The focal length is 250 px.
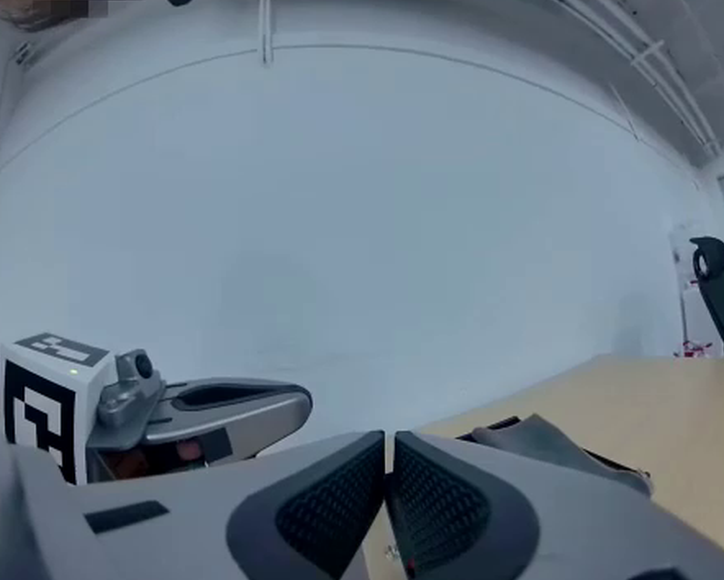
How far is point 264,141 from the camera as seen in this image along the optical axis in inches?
24.43

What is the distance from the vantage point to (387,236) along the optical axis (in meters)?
0.619

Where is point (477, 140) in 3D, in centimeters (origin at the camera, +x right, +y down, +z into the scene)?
(37.5, -51.5, 71.3)

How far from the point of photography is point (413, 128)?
0.684 meters

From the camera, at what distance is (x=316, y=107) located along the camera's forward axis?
2.153 feet

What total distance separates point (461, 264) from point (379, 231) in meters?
0.238

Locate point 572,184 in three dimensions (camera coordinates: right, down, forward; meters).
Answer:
(0.837, -0.449, 0.756)

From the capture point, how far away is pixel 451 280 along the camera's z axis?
623 mm

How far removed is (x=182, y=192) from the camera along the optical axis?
22.68 inches

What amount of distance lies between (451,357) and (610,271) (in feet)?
2.738

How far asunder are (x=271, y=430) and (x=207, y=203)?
2.073ft

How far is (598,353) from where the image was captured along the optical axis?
2.160ft

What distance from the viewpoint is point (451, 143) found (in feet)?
2.277

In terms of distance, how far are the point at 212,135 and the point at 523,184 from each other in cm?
98.9

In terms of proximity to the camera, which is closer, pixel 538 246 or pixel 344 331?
pixel 344 331

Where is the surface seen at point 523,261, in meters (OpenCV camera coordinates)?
(0.493, -0.094, 0.663)

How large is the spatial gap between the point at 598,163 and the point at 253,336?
1.591m

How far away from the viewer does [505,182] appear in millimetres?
700

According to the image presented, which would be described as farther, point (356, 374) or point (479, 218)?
point (479, 218)

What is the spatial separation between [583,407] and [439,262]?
0.509 m
